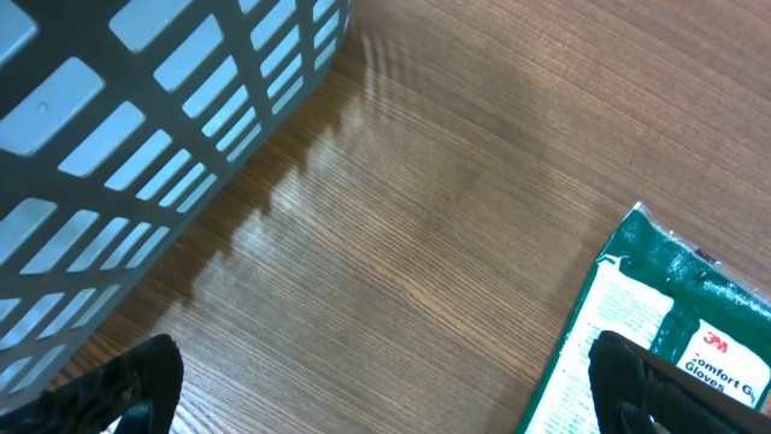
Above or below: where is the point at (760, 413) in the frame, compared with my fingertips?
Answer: Below.
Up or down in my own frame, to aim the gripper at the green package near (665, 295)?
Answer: Down.
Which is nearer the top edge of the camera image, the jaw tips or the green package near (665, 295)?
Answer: The green package near (665, 295).
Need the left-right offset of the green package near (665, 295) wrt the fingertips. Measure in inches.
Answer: Right 7.3 in.
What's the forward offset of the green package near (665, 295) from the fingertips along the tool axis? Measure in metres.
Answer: 0.137 m.
